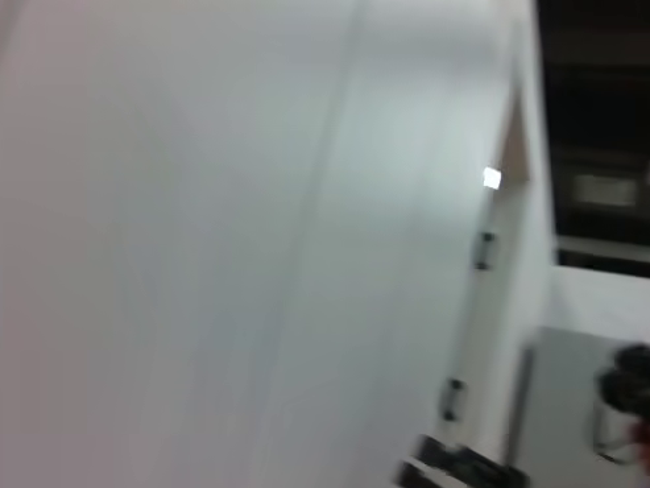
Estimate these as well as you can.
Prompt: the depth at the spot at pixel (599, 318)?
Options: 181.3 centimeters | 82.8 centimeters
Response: 181.3 centimeters

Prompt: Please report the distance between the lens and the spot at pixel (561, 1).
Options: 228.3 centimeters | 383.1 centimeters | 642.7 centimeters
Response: 228.3 centimeters

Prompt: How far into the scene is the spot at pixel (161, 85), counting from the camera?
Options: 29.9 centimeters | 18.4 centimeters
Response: 29.9 centimeters

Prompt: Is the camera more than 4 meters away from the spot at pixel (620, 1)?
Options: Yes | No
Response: No

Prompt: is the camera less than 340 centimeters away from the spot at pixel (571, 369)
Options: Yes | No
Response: Yes

